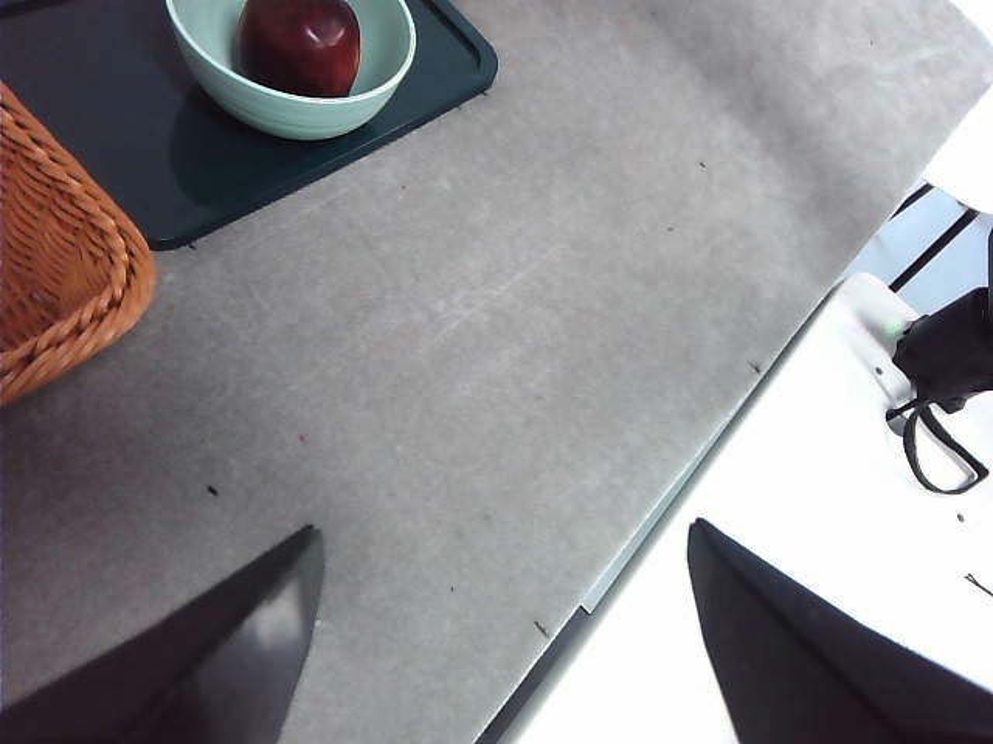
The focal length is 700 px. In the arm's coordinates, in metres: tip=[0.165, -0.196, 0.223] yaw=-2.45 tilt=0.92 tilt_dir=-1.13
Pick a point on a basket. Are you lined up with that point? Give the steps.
Basket: at (55, 264)
Going straight down, the gripper lands at: (359, 680)
Offset right in the image ≈ -0.143 m
Offset up in the image ≈ 0.146 m
Image right, in the arm's axes = (cos(yaw), sin(yaw)) = (cos(-2.45), sin(-2.45)) = (-0.770, -0.638)
Image up, in the arm's axes = (-sin(yaw), cos(yaw)) = (0.638, -0.770)
Move = offset right · image right + offset up · image up = -0.143 · (-0.770, -0.638) + 0.146 · (0.638, -0.770) = (0.203, -0.021) m
Target = tip + move = (0.165, -0.196) + (0.203, -0.021) = (0.368, -0.217) m
Distance to move = √(0.203² + (-0.021)²) = 0.204 m
Lined up (within 0.02 m)? 0.204 ≥ 0.02, so no
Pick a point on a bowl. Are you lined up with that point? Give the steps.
Bowl: at (334, 113)
Going straight down, the gripper lands at: (359, 680)
Offset right in the image ≈ -0.046 m
Offset up in the image ≈ 0.247 m
Image right, in the arm's axes = (cos(yaw), sin(yaw)) = (cos(-2.45), sin(-2.45)) = (-0.770, -0.638)
Image up, in the arm's axes = (-sin(yaw), cos(yaw)) = (0.638, -0.770)
Move = offset right · image right + offset up · image up = -0.046 · (-0.770, -0.638) + 0.247 · (0.638, -0.770) = (0.193, -0.161) m
Target = tip + move = (0.165, -0.196) + (0.193, -0.161) = (0.358, -0.357) m
Distance to move = √(0.193² + (-0.161)²) = 0.251 m
Lined up (within 0.02 m)? 0.251 ≥ 0.02, so no
